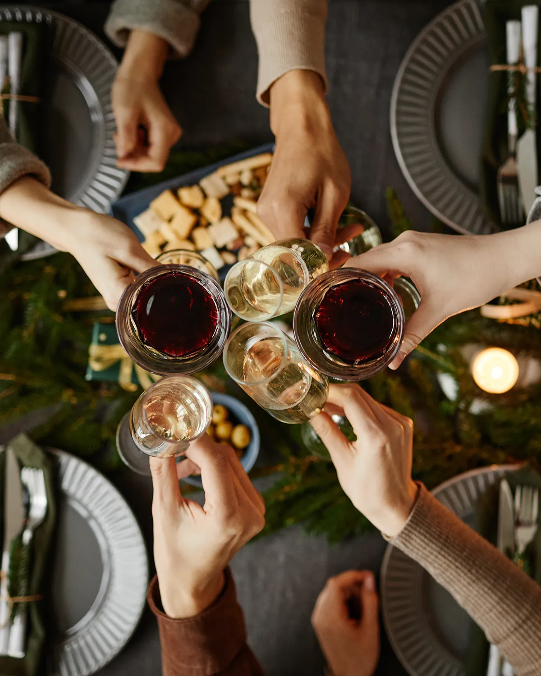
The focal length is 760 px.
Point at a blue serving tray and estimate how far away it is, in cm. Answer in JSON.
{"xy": [153, 192], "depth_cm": 77.1}
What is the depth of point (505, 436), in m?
0.777
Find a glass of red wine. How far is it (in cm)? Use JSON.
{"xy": [348, 324], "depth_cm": 58.7}
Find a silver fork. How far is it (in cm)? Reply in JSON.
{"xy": [511, 163], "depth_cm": 75.2}
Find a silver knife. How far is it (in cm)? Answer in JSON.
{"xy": [529, 134], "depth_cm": 74.6}
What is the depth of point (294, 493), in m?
0.766
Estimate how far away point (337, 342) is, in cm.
58.5
